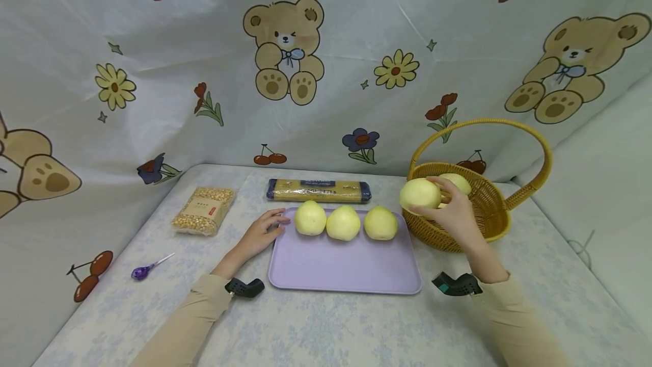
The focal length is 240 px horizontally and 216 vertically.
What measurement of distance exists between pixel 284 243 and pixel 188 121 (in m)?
0.40

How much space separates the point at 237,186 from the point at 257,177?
2.44 inches

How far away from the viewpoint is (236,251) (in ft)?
1.56

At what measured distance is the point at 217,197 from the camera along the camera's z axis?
580 millimetres

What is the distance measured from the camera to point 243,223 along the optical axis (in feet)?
1.89

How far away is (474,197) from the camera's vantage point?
25.25 inches

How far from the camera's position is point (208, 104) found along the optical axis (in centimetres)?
61.2

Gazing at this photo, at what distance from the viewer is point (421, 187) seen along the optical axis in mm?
434

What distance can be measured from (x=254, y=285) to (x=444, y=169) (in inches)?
22.18

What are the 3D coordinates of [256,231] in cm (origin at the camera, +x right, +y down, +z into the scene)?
(-14.1, 11.3, 50.6)

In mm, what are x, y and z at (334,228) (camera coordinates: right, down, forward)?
(25, 110, 519)

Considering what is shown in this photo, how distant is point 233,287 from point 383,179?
496 millimetres

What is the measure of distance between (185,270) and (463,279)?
20.10 inches

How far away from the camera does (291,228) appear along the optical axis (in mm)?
560

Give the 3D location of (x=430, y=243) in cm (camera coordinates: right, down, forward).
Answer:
(24.0, 14.7, 53.2)

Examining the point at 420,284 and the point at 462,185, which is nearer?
the point at 420,284

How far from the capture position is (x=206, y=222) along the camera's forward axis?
526 mm

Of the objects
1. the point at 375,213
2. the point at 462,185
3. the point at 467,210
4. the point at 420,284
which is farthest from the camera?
the point at 462,185

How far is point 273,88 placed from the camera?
0.58 meters

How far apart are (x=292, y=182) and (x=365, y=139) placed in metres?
0.23

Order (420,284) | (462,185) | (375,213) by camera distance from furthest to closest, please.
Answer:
(462,185)
(375,213)
(420,284)

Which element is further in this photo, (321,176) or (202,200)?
(321,176)

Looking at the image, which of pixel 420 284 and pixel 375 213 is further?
pixel 375 213
